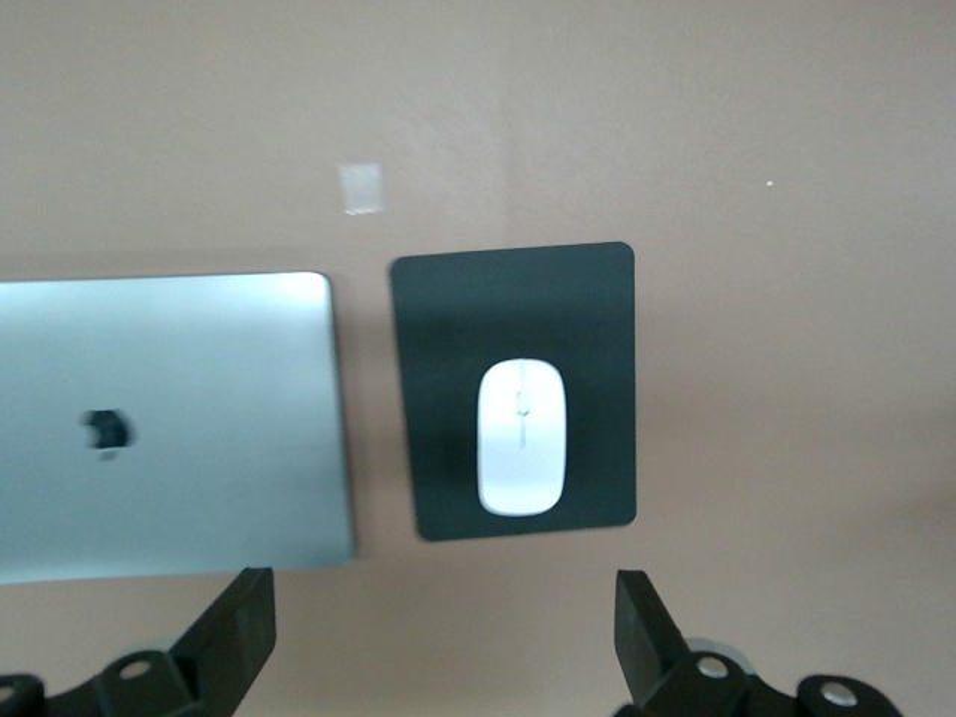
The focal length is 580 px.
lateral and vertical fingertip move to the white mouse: 3.8 centimetres to the right, 0.2 centimetres up.
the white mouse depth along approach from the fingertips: 23.6 centimetres.
